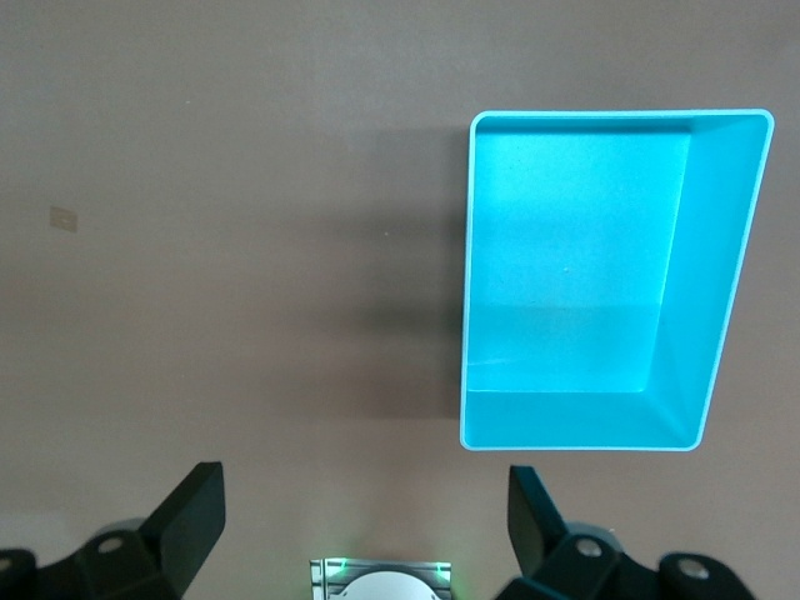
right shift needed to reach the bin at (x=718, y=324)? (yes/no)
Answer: yes
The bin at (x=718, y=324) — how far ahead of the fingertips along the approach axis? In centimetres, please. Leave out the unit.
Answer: 27.6
